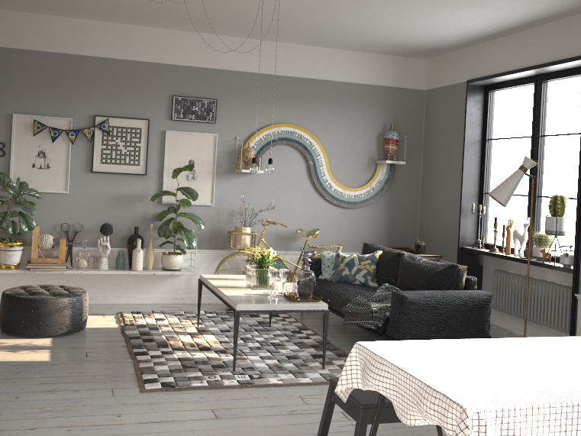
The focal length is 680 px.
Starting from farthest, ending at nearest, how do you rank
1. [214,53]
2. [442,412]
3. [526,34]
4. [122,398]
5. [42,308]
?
[214,53] > [526,34] > [42,308] > [122,398] > [442,412]

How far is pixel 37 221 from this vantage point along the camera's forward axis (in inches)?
275

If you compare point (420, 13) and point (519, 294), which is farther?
point (519, 294)

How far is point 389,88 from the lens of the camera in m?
8.15

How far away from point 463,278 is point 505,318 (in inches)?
66.8

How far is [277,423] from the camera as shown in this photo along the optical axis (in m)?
4.04

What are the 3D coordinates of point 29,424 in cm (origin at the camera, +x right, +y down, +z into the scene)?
(-145, 114, 380)

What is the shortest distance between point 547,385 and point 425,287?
360 centimetres

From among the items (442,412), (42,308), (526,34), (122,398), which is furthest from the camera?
(526,34)

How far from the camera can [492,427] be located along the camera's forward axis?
2.07m

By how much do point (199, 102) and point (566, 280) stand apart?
415cm

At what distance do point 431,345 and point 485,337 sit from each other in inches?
118

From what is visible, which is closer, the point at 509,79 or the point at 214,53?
the point at 509,79

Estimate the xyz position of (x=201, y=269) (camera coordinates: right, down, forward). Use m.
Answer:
(-0.99, 0.58, 7.58)

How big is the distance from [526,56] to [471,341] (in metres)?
4.39

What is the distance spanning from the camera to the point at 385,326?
560cm

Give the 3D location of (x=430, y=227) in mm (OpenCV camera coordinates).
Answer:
(1676, 115, 8109)

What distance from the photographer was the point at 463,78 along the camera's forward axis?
750 centimetres

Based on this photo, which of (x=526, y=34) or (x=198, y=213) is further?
(x=198, y=213)

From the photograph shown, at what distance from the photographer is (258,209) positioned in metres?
7.73

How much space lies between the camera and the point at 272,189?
25.5 feet

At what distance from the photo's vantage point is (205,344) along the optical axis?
565 centimetres

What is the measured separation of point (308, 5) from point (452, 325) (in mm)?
3023
